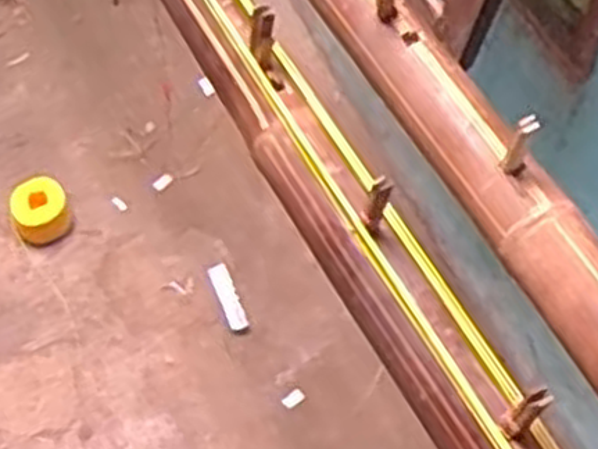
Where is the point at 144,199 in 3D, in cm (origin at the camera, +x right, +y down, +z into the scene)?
(-28.9, -4.7, 187.9)

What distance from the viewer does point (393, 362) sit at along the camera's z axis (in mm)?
744

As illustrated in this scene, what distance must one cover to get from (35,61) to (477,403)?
60.41 inches

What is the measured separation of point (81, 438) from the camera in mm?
1607

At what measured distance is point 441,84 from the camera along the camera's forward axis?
88.3 cm

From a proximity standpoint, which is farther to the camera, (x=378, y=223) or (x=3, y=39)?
(x=3, y=39)

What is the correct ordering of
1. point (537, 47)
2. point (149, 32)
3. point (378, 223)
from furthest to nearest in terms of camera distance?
1. point (149, 32)
2. point (537, 47)
3. point (378, 223)

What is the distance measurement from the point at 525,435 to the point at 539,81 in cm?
75.7

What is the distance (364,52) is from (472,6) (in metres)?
0.263

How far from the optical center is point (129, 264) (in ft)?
5.900

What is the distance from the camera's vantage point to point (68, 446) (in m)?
1.586

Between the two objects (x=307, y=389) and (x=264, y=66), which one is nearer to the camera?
(x=264, y=66)

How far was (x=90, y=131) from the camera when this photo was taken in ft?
6.338

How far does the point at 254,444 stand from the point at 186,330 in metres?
0.242

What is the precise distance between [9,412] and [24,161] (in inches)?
19.80

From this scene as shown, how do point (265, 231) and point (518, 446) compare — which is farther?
point (265, 231)

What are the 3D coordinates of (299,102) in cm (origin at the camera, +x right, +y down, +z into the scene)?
(-0.1, -10.2, 86.0)

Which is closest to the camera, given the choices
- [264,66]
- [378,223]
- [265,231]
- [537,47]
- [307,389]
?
[378,223]

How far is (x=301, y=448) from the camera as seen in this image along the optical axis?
5.357 ft

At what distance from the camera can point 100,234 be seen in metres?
1.817

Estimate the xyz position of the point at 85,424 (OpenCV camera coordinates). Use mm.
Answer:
(-352, 329, 1624)

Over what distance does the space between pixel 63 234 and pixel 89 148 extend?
20.9 cm

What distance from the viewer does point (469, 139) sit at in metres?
0.843
